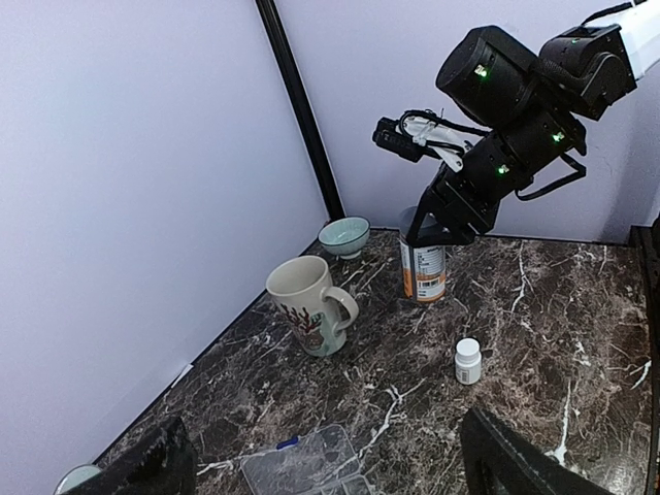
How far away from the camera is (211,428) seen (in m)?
0.47

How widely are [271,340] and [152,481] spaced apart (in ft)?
1.80

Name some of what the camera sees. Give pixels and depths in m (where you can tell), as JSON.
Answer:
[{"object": "small white bottle", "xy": [466, 361], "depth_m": 0.386}, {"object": "pale green bowl", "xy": [345, 235]}, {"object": "upright orange pill bottle", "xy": [423, 272], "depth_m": 0.399}]

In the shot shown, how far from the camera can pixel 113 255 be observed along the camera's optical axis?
20.13 inches

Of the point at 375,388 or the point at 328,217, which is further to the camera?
the point at 328,217

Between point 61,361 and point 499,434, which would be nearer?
point 499,434

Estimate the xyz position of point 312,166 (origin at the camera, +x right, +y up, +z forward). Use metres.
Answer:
(-0.022, 0.211, 0.890)

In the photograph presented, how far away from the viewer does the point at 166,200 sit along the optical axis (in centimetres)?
58.3

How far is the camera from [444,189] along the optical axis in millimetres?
299

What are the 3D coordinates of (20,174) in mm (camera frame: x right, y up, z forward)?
(-440, 109, 377)

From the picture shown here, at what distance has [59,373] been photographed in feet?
1.42

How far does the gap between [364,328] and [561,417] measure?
33.2 centimetres

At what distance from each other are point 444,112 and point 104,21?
657 millimetres

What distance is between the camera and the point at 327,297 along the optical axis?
1.553 ft

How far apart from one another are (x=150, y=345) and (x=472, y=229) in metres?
0.55

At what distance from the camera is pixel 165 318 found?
59.2 cm

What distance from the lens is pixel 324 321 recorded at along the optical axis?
19.53 inches

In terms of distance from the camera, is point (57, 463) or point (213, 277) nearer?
point (57, 463)
